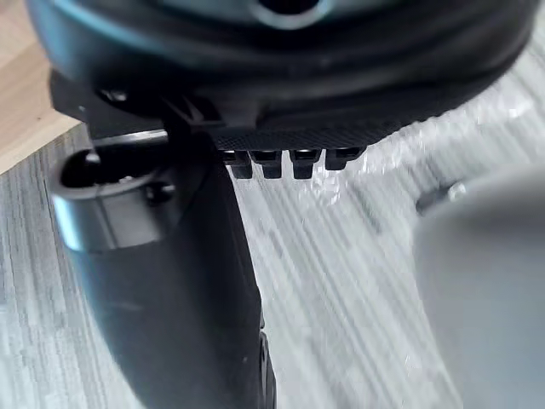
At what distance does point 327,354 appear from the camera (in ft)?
1.84

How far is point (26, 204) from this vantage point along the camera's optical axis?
889 mm

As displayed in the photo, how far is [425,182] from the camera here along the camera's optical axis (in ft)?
1.81

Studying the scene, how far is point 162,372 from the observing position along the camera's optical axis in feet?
0.19

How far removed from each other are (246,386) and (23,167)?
127.9 centimetres

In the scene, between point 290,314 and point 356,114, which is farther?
point 290,314

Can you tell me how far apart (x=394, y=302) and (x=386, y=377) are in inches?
5.82

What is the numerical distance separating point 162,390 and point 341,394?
613 mm

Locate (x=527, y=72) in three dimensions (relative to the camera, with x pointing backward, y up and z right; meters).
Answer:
(-0.531, 0.289, 0.528)

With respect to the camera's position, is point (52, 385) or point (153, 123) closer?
point (153, 123)

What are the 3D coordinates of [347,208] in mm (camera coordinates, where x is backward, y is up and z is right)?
(-602, 0, 164)

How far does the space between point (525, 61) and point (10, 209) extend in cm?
156.7

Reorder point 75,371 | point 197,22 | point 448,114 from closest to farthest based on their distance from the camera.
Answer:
point 197,22 < point 448,114 < point 75,371

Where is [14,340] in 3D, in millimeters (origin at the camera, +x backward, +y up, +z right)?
(-789, -417, -836)

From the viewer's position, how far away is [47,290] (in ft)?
2.59

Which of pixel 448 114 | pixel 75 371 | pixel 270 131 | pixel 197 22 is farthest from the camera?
pixel 75 371

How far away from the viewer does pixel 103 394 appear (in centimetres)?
67.3

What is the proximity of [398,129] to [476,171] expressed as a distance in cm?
59.0

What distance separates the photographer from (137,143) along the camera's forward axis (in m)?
0.05

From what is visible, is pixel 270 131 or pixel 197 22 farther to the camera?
pixel 270 131

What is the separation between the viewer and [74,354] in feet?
2.36

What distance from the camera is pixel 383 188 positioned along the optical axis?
0.58 meters

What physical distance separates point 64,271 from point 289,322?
711 mm
